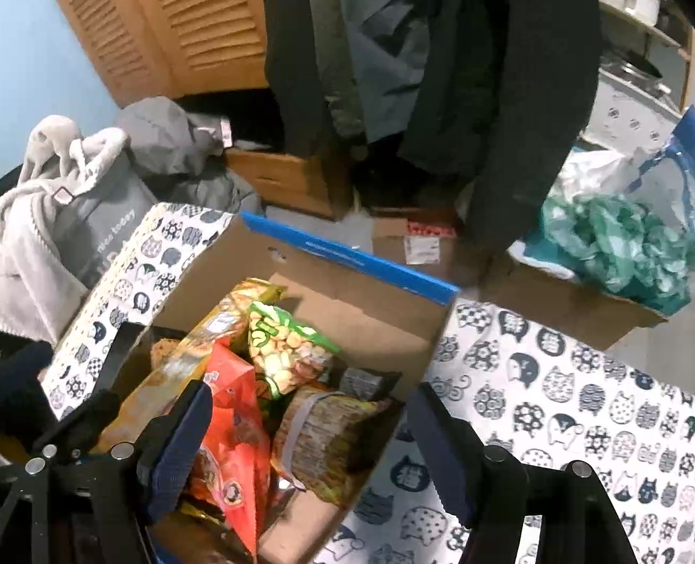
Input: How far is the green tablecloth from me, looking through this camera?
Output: Not in this picture
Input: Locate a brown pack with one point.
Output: (328, 438)
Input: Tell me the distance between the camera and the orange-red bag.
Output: 19.4 cm
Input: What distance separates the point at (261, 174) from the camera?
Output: 87.1 cm
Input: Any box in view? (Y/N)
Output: Y
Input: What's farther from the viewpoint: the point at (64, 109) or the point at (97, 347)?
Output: The point at (64, 109)
